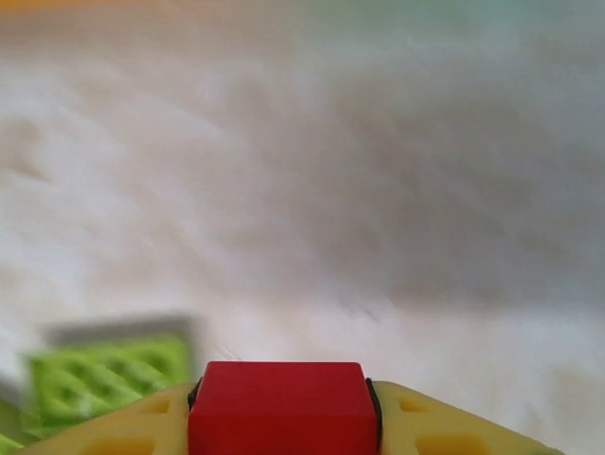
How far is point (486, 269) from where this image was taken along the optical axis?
0.559 feet

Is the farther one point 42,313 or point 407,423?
point 42,313

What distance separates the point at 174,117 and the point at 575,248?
0.524ft

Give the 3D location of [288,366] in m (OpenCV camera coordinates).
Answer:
(-0.003, 0.025, 0.083)

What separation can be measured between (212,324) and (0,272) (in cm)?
9.4

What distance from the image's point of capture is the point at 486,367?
0.553 ft

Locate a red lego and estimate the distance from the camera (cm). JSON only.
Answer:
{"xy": [282, 447], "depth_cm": 6.9}

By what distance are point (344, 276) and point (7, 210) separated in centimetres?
14.3

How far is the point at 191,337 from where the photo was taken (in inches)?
6.98

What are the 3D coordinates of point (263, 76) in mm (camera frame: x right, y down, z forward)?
(-15, -59, 180)

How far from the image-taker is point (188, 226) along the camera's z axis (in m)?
0.180

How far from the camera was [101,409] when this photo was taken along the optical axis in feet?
0.557

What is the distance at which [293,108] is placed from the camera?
179mm

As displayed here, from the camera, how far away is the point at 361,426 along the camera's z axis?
0.071 meters

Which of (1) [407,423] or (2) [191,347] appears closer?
(1) [407,423]

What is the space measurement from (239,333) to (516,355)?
0.103 m

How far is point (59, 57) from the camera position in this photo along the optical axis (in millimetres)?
187
